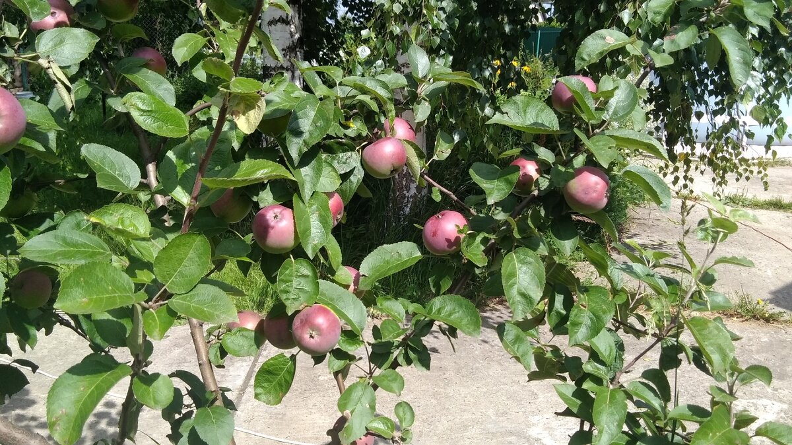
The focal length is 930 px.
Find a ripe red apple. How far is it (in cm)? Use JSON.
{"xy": [316, 329], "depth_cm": 125.1}
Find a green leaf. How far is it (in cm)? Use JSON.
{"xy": [247, 174], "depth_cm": 110.2}
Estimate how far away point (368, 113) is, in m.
1.421
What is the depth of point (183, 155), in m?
1.251
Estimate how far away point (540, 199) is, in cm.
137.0
